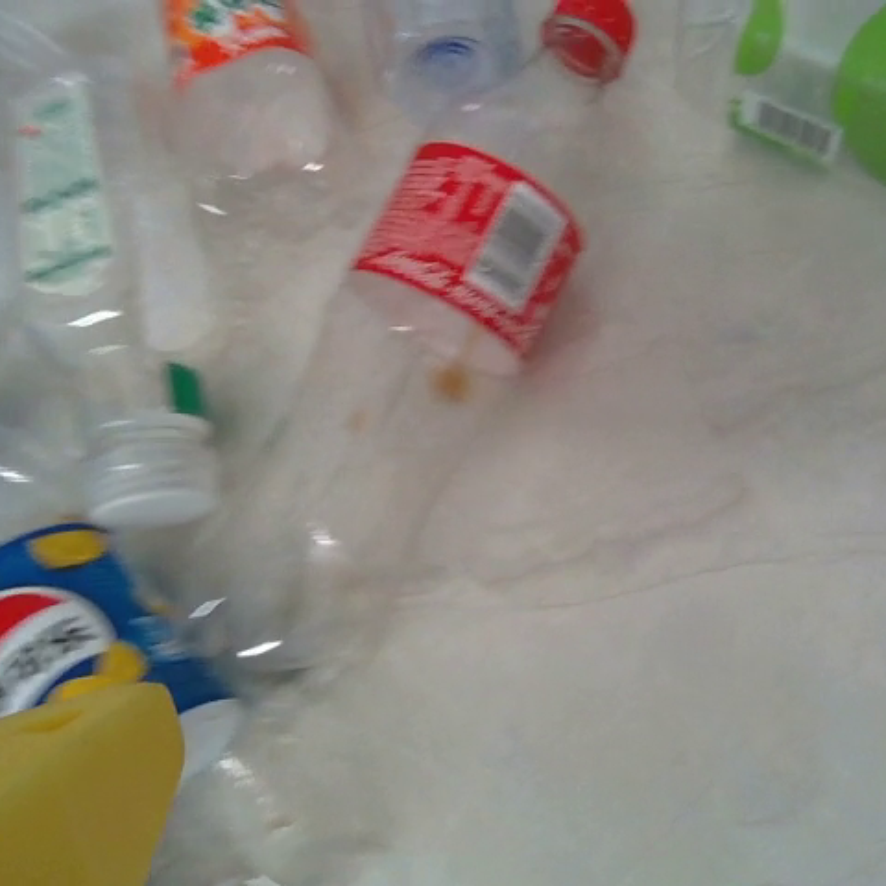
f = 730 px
Which way does the blue-capped bottle at (48, 619) travel if it's shoved outward, away from the photo's middle, right or left?
left
Which side of the frame, right or left, holds the blue-capped bottle at (48, 619)?
left
In a y-up frame laid over the photo, is the y component of the offset vector from the blue-capped bottle at (48, 619) toward the white label at (65, 231) positive or negative?
positive
